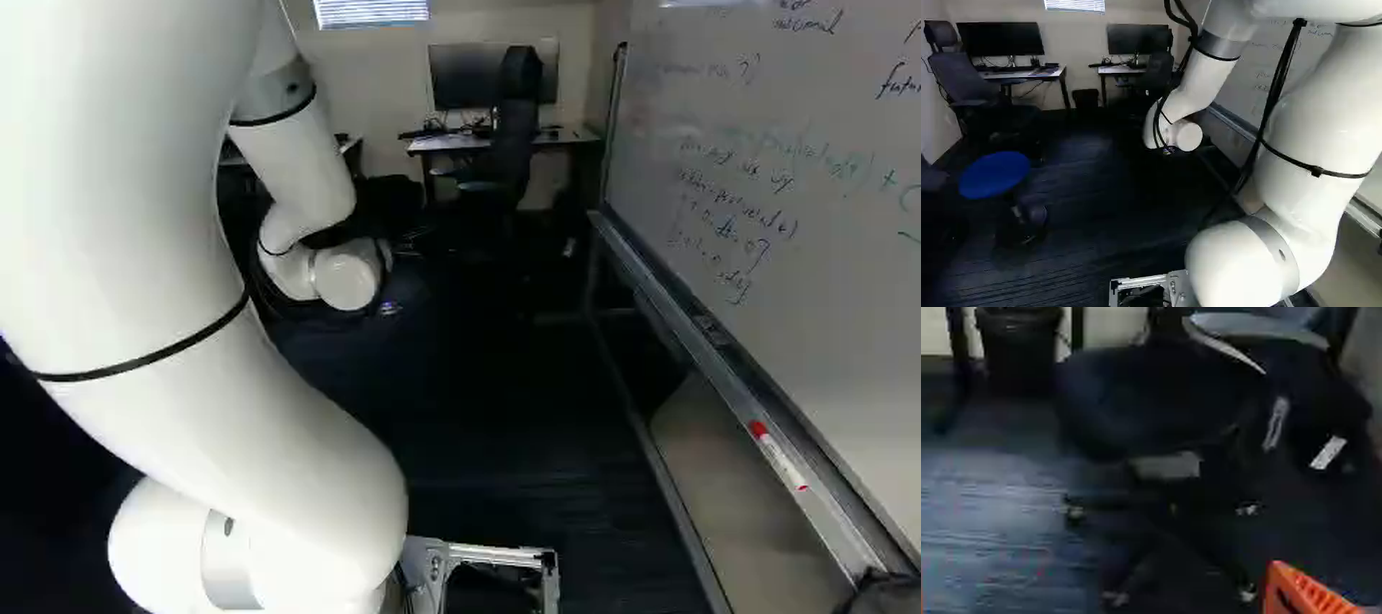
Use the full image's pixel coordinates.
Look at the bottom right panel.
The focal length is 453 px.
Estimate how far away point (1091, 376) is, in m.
1.142
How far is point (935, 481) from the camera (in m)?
1.635
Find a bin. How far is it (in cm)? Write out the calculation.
Position in the image: (1020, 344)
Edges: (983, 346), (1055, 349)
Apparent size = √((1055 − 983)² + (349 − 346)²) = 72 px
True size ≈ 32.0 cm
Depth = focal length × true size / apparent size = 453 × 32.0 / 72 = 201.3 cm
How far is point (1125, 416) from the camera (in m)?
1.003
